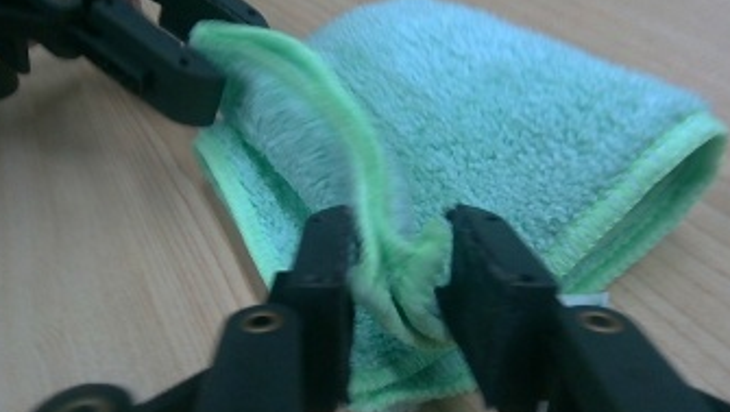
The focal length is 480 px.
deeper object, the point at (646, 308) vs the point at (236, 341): the point at (646, 308)
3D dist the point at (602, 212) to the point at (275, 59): 0.100 m
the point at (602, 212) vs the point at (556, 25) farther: the point at (556, 25)
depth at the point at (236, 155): 0.159 m
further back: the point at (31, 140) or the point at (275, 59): the point at (31, 140)
